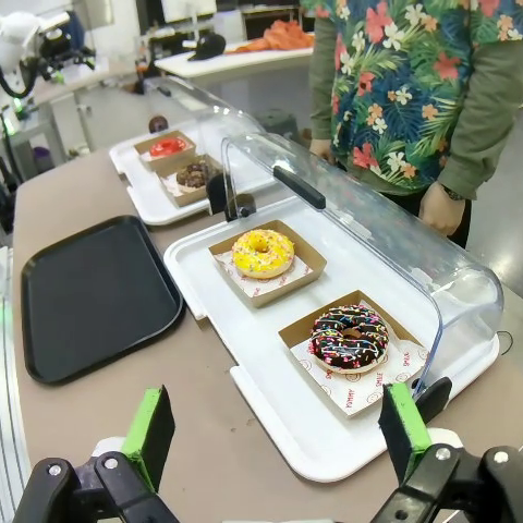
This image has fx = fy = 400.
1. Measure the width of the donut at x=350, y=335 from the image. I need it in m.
0.091
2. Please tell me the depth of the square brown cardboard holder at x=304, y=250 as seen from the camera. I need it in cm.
61.0
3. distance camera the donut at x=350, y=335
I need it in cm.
45.9
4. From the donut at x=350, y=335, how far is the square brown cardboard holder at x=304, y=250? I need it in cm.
19.3
